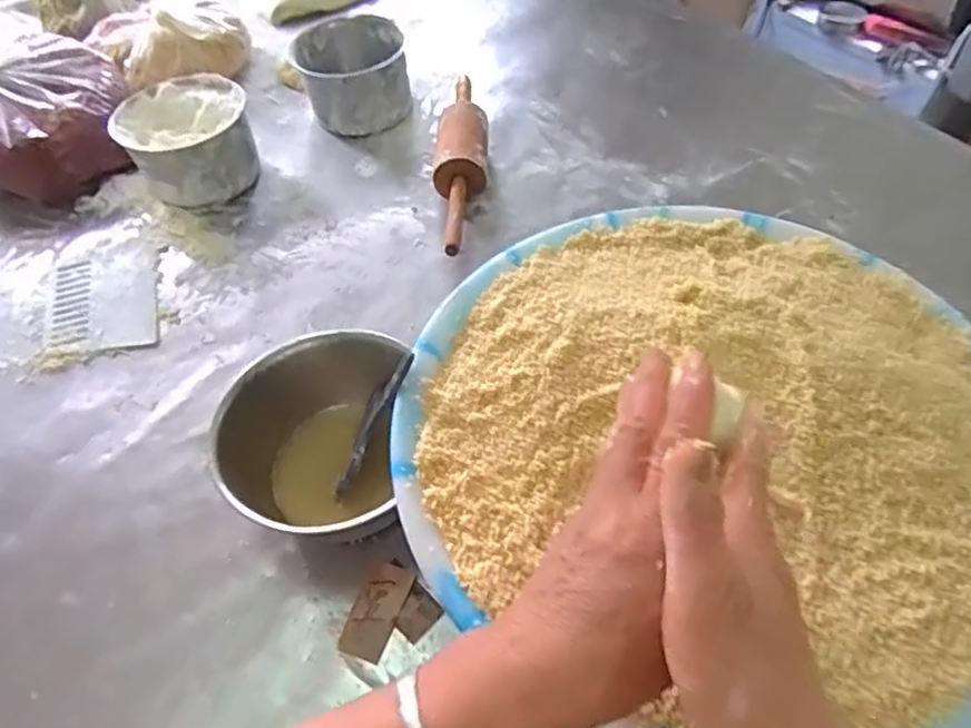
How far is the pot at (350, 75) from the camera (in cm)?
86.0
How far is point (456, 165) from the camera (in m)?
0.729
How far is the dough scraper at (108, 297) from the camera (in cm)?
70.3
